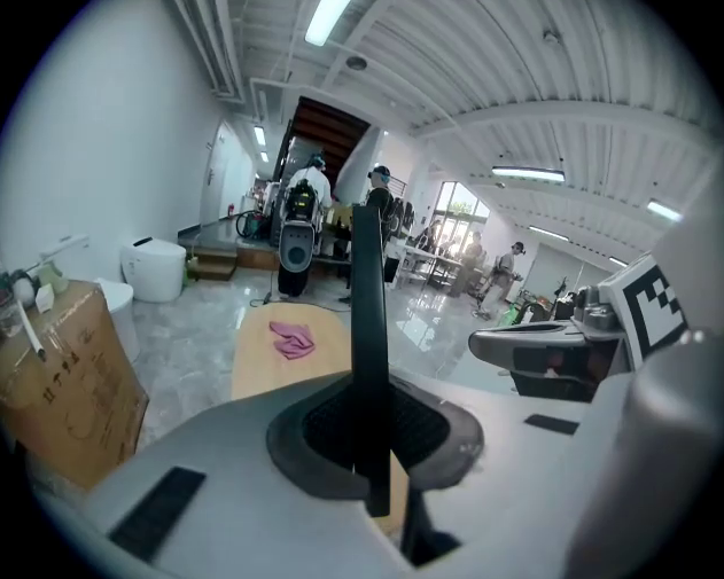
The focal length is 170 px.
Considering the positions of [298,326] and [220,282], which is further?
[220,282]

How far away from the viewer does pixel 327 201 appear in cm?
151.6

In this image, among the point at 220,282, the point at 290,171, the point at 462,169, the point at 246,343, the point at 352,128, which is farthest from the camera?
the point at 462,169

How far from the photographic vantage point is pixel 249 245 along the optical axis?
7.012ft

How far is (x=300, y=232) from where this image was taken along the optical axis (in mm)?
1457

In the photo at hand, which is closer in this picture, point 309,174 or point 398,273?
point 309,174

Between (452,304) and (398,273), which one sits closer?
(398,273)

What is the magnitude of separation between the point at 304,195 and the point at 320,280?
1.32m

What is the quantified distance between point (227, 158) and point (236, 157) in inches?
24.86

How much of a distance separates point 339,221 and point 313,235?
0.98 m

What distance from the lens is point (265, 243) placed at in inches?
96.31

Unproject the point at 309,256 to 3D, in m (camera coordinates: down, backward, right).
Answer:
(-0.307, -1.547, -0.488)

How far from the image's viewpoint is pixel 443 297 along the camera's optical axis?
346.5 cm

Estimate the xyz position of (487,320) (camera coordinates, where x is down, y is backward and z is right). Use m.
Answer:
(0.616, -2.917, 2.433)

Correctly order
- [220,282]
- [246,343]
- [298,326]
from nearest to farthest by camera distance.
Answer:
[246,343]
[298,326]
[220,282]

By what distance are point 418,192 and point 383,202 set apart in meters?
1.60

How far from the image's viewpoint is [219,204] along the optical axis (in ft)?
9.89

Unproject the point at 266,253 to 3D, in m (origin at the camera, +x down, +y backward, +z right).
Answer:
(-0.485, -2.183, -1.308)

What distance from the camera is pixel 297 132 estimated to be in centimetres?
222.7

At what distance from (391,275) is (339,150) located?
102.03 inches

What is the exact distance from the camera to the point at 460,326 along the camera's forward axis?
2374mm

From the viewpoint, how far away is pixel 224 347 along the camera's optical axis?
0.96 m

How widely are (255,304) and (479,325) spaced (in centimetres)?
322.1
